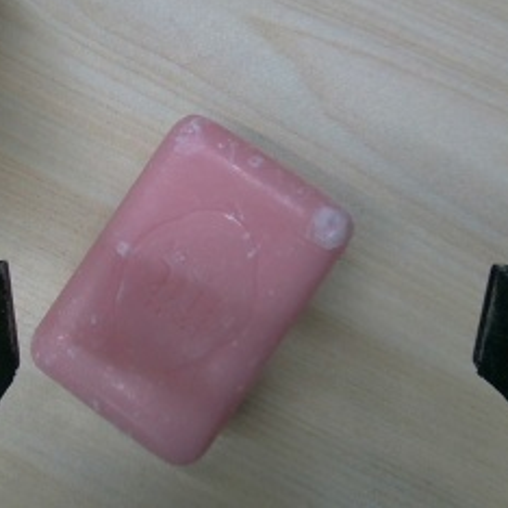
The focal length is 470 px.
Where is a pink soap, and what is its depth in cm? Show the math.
Location: (220, 246)
Opposite edges: (104, 416), (275, 162)
Apparent size = √((275 − 104)² + (416 − 162)²) = 306 px
True size ≈ 7.6 cm
Depth = focal length × true size / apparent size = 470 × 7.6 / 306 = 11.7 cm
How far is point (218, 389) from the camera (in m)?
0.12
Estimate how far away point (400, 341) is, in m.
0.14
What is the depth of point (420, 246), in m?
0.14
